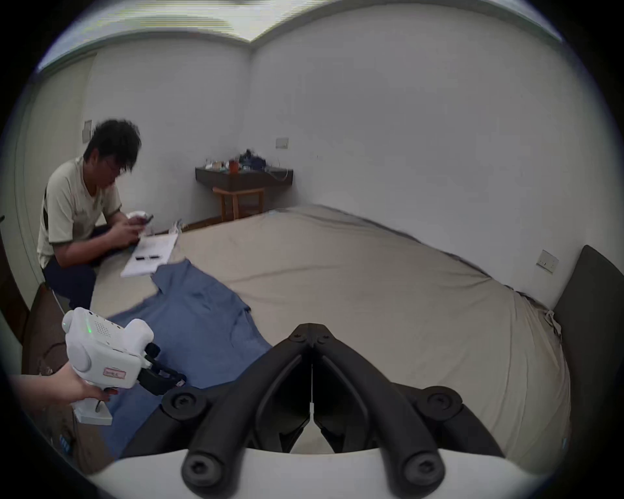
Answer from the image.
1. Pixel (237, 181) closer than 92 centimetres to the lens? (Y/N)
N
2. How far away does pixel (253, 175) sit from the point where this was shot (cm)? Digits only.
123.8
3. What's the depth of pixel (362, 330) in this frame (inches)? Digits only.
16.8
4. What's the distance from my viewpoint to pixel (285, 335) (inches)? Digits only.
15.5
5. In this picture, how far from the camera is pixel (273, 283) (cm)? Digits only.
55.5
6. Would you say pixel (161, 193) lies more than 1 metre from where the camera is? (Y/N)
Y
